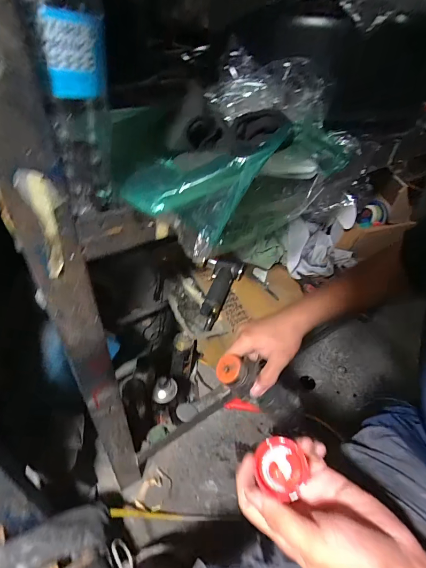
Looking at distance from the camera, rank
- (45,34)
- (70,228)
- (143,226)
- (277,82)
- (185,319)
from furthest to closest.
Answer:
(185,319)
(277,82)
(143,226)
(70,228)
(45,34)

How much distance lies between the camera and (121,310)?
117.3 cm

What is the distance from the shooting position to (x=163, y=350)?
0.871 metres

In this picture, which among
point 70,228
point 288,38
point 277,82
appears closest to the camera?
point 70,228

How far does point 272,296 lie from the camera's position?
0.701 m

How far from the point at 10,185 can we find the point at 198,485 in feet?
2.372

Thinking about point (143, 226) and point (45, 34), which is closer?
point (45, 34)

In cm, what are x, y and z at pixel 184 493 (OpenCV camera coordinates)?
(-6.3, 46.5, 70.2)

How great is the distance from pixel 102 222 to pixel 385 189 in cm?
75.8

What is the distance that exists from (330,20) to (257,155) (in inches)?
13.99

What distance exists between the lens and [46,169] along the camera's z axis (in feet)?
0.834

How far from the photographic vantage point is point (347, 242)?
781mm

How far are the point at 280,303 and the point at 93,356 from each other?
410 millimetres

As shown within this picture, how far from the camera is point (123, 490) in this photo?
691 mm

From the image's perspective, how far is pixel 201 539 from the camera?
2.047ft

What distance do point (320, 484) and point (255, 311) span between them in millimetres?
397

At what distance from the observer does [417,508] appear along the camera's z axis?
31.0 centimetres

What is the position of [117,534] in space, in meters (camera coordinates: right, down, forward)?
(-0.189, 0.499, 0.631)

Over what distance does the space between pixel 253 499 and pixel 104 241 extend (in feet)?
0.886

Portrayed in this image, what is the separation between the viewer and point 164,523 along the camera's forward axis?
66.0 centimetres

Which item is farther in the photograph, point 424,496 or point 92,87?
point 424,496

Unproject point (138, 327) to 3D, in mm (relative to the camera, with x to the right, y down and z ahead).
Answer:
(-251, 146, 1076)

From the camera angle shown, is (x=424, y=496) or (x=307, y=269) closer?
(x=424, y=496)
